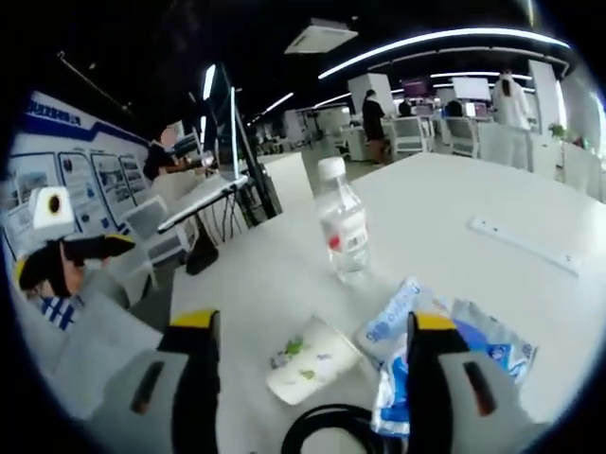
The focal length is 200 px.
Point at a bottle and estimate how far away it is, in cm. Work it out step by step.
Position in the image: (344, 227)
Endpoints: (319, 222), (365, 209)
Apparent span = sqrt((365 - 319)^2 + (222 - 209)^2) = 48 px
Actual span: about 5.9 cm
Depth = focal length * actual span / apparent span = 200 * 5.9 / 48 = 24.6 cm
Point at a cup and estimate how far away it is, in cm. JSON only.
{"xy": [308, 359], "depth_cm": 13.9}
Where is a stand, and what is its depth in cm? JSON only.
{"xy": [203, 253], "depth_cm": 45.2}
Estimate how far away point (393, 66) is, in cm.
368.4
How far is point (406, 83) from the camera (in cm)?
233.0
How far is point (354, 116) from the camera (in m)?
4.734
